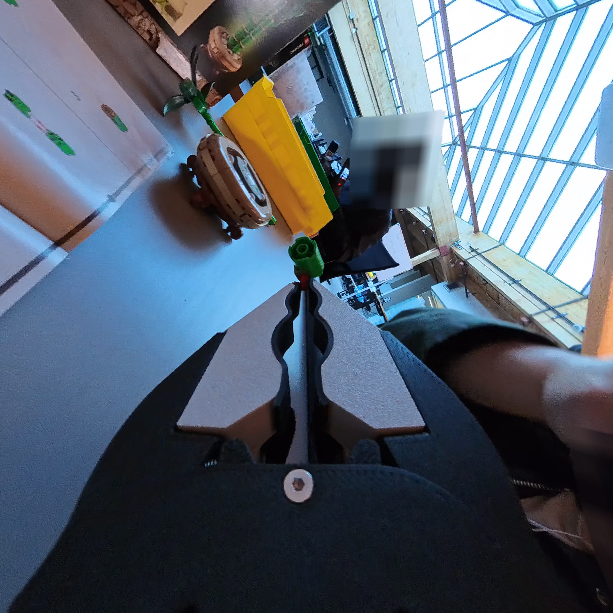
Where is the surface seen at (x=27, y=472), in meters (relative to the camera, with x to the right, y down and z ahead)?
(-0.095, 0.056, 0.088)

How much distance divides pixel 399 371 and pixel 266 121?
549 mm

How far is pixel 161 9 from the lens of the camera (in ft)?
0.946

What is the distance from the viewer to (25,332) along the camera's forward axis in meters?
0.102

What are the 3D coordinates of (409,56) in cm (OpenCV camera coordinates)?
(196.7, -475.1, 489.7)

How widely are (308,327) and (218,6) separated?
426 mm

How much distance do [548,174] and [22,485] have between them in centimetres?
731.0

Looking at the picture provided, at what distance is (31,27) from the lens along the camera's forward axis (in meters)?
0.164

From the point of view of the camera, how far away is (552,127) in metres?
4.755

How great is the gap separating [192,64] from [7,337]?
32.9 centimetres

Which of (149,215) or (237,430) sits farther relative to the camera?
(149,215)

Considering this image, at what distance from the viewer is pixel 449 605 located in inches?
1.47

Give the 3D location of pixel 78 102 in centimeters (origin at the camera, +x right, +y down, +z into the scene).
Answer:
(-15.5, -13.8, 17.4)

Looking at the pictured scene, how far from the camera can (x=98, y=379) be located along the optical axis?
118 millimetres

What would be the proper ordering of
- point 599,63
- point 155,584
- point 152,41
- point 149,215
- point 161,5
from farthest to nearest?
point 599,63, point 152,41, point 161,5, point 149,215, point 155,584

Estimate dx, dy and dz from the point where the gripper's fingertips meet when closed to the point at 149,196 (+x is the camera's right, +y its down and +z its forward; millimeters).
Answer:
(-123, -73, 50)

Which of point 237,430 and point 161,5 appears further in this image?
point 161,5

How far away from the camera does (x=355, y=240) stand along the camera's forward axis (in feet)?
4.012

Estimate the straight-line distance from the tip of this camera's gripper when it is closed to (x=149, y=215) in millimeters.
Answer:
136

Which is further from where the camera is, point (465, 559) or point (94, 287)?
point (94, 287)

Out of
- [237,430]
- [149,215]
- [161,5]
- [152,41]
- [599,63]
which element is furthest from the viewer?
[599,63]

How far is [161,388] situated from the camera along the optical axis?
2.94 inches

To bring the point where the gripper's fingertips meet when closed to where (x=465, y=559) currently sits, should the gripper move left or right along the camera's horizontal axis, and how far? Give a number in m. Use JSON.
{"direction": "right", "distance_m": 0.026}

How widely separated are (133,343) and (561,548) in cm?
39.5

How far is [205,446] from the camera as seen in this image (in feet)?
0.199

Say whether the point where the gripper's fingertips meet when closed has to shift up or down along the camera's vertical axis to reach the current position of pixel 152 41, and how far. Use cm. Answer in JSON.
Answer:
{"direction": "up", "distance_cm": 30.8}

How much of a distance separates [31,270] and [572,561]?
1.444 feet
